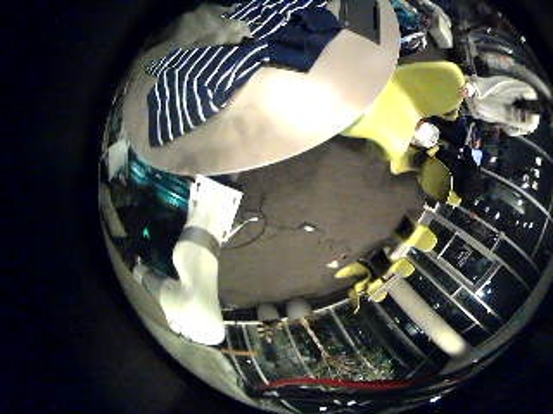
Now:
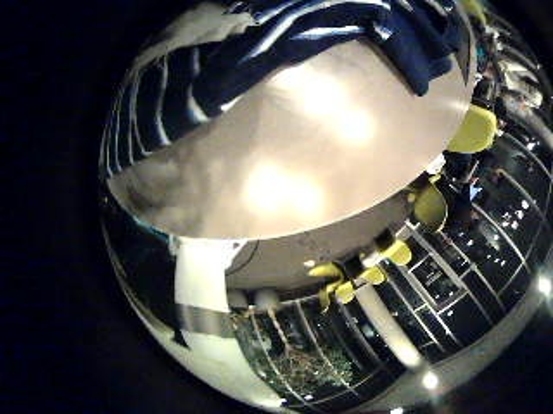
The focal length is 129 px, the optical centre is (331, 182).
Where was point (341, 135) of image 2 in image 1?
[265, 104]
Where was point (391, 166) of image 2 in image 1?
[310, 114]
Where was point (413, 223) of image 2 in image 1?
[432, 205]
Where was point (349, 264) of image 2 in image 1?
[376, 261]
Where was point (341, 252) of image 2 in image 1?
[364, 249]
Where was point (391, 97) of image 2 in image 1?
[287, 79]
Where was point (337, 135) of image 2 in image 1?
[264, 104]
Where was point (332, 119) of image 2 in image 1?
[259, 99]
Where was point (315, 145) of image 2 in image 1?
[255, 111]
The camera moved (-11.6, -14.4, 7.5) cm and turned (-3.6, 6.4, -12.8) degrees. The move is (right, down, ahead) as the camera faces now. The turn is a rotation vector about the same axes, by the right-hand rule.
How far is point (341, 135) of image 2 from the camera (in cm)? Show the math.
In image 1: (265, 104)
Lens distortion: too large to triangulate
Estimated depth ≈ 10.5 cm
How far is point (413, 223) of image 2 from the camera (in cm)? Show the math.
In image 1: (432, 205)
Lens distortion: too large to triangulate
Estimated depth ≈ 288.7 cm
